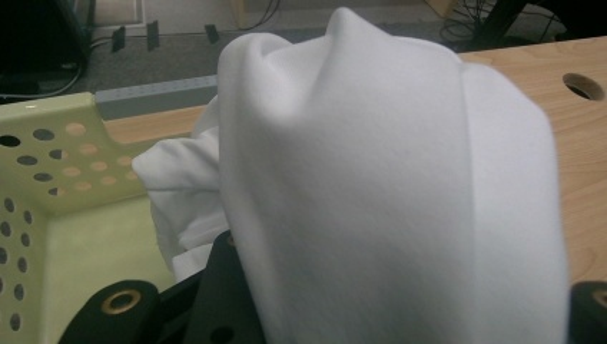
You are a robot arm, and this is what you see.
What distance is the point at [25, 69] from the camera at? (in cm) No need to be exact. Reply in plain English.
Answer:
The point at [25, 69] has a depth from the camera of 112 cm.
Estimate the distance from the camera to the point at [46, 85]. (in cm) No need to be exact. Reply in plain English.
Answer:
The point at [46, 85] has a depth from the camera of 114 cm.
Say which is nearer to the lens: the point at [341, 209] or the point at [574, 245]. Reply in plain English.
Answer:
In this photo, of the point at [341, 209] and the point at [574, 245], the one closer to the camera is the point at [341, 209].
Give me the depth of the point at [96, 273]. (in cm) No need to be exact. Reply in plain English.
Answer:
The estimated depth of the point at [96, 273] from the camera is 19 cm.
